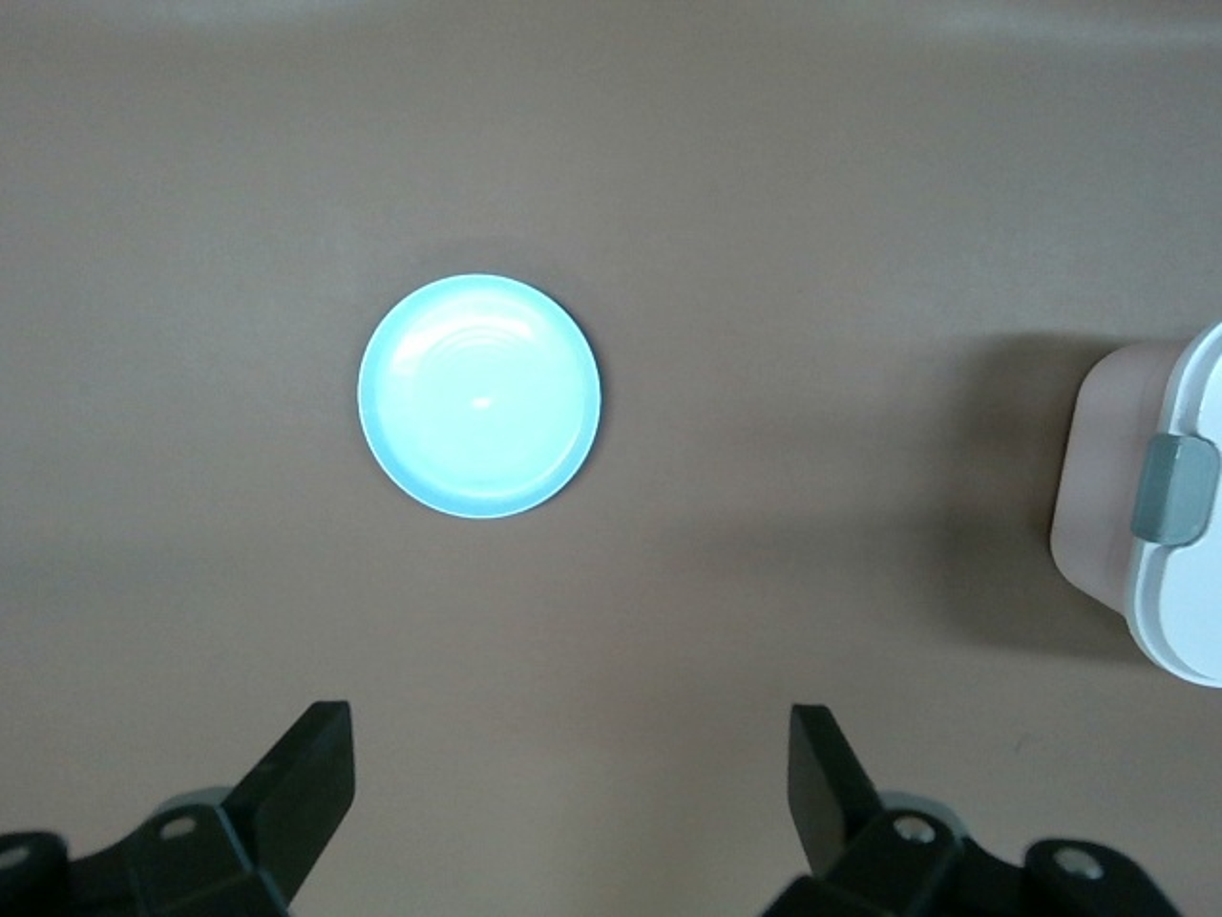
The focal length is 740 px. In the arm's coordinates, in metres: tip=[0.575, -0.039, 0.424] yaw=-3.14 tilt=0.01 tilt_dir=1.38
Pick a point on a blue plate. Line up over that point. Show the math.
Blue plate: at (478, 390)
Where the gripper would land: (606, 491)
Offset right in the image ≈ -0.099 m
Offset up in the image ≈ 0.082 m
Image right, in the arm's axes = (cos(yaw), sin(yaw)) = (cos(-3.14), sin(-3.14)) = (-1.000, -0.002)
Image up, in the arm's axes = (-sin(yaw), cos(yaw)) = (0.002, -1.000)
Move = offset right × image right + offset up × image up = -0.099 × (-1.000, -0.002) + 0.082 × (0.002, -1.000) = (0.099, -0.082) m
Target = tip + move = (0.575, -0.039) + (0.099, -0.082) = (0.674, -0.121) m
Length of the move = √(0.099² + (-0.082)²) = 0.129 m
Lined up before moving (within 0.02 m)? 0.129 ≥ 0.02, so no
